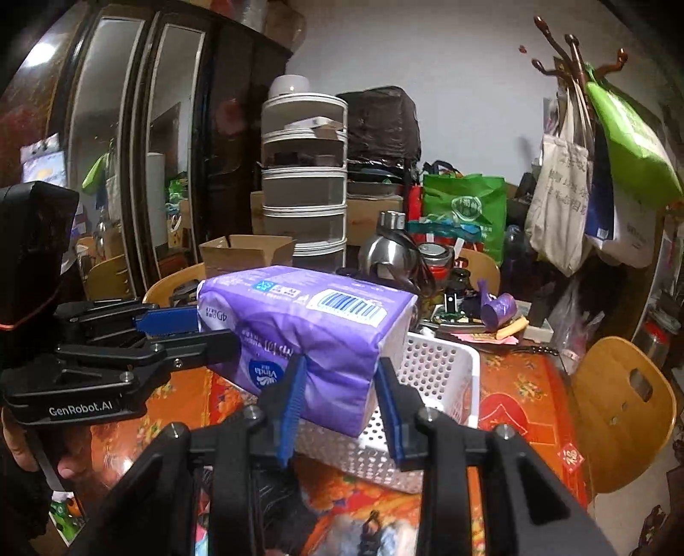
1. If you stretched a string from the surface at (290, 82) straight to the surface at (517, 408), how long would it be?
152.3 cm
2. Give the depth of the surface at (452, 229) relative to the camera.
97.1 cm
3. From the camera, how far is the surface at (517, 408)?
36.1 cm
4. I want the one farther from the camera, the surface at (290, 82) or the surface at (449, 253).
The surface at (290, 82)
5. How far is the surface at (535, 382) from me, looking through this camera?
41.4 cm
